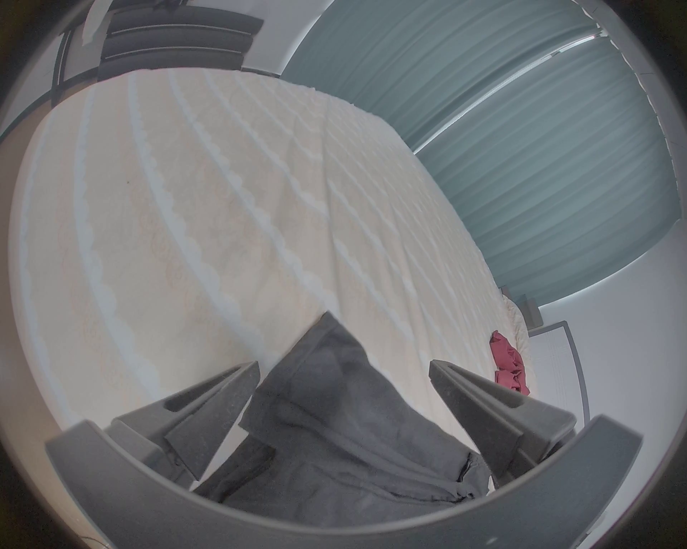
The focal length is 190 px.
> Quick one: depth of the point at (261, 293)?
Roughly 15.2 cm
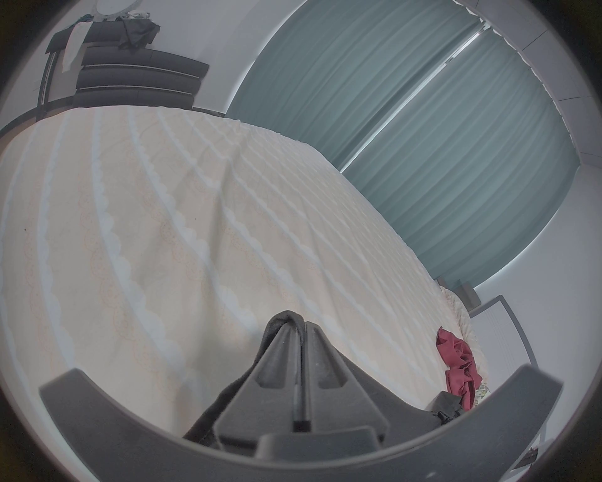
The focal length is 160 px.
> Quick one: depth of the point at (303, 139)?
Roughly 139.7 cm
